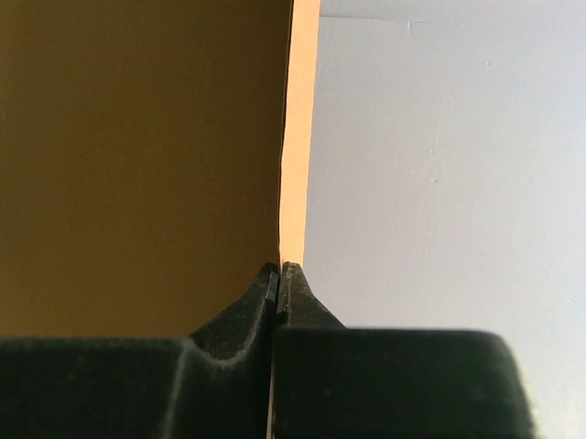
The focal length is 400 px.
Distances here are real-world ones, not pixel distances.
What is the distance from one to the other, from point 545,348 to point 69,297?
2.072 feet

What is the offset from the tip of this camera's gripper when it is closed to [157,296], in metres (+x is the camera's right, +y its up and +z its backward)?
(-0.063, -0.020, -0.053)

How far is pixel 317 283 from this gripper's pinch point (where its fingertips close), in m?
0.478

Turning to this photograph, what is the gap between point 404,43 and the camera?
52.4cm

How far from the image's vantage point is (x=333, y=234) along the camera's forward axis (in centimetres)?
59.7

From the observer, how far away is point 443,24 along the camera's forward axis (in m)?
0.511

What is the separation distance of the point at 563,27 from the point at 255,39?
503 millimetres

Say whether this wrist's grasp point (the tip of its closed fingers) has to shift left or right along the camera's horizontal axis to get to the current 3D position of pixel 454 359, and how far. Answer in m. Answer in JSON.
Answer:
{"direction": "right", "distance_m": 0.018}

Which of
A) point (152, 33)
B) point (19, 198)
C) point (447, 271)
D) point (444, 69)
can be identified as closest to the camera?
point (152, 33)

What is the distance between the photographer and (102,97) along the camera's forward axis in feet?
0.636

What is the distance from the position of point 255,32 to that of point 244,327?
0.136 meters

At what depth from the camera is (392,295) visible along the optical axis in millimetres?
601

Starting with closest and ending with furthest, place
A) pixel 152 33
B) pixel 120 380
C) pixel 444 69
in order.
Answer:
pixel 120 380
pixel 152 33
pixel 444 69

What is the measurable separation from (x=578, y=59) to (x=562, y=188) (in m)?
0.164

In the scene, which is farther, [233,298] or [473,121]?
[473,121]

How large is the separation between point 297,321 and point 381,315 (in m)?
0.556

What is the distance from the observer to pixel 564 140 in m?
0.514

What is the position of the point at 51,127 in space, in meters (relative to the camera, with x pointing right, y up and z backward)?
(-0.122, 0.047, -0.203)

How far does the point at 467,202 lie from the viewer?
21.74 inches

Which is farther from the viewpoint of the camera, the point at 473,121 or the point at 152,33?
the point at 473,121

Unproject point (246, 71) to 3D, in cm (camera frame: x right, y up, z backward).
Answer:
(-2.0, 6.5, -17.6)

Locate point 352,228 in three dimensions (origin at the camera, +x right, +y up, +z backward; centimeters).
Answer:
(8.8, -1.3, -59.0)

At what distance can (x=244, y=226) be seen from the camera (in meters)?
0.185

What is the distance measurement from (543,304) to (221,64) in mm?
584

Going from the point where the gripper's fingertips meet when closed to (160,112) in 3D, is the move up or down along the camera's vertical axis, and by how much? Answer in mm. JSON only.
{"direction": "up", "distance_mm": 69}

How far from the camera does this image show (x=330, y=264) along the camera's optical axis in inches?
23.95

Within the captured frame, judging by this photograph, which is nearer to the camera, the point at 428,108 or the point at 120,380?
the point at 120,380
